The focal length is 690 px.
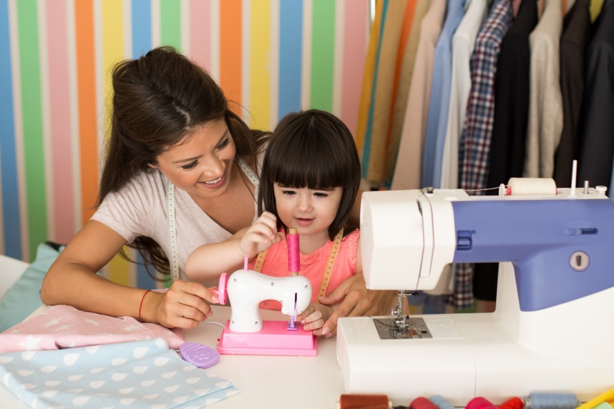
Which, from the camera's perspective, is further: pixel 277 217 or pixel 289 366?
pixel 277 217

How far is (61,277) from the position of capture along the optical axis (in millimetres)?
1663

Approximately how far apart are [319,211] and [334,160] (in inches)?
5.2

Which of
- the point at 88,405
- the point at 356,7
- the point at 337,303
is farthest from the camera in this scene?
the point at 356,7

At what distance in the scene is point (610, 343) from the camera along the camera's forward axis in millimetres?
1245

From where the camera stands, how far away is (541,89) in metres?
2.32

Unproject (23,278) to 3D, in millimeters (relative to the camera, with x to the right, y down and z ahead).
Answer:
(-852, 223, 2104)

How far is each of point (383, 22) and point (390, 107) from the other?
37 cm

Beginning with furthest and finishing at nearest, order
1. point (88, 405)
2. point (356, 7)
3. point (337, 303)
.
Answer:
point (356, 7) > point (337, 303) > point (88, 405)

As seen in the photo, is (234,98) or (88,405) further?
(234,98)

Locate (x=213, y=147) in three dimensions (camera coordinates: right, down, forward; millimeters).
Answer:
(-232, -143, 1729)

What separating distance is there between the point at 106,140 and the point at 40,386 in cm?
94

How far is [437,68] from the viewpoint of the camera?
7.93 ft

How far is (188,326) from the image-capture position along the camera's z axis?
57.2 inches

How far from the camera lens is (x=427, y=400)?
118 centimetres

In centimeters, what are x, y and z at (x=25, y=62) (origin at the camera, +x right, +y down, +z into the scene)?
(-120, -61, 299)

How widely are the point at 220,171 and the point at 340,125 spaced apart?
32cm

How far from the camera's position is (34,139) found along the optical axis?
3.05 m

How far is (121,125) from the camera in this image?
1.78 meters

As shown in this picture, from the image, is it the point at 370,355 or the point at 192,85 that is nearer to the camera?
the point at 370,355

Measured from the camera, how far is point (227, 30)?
2.93 meters

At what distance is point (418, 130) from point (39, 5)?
170 cm

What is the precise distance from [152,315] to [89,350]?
7.5 inches
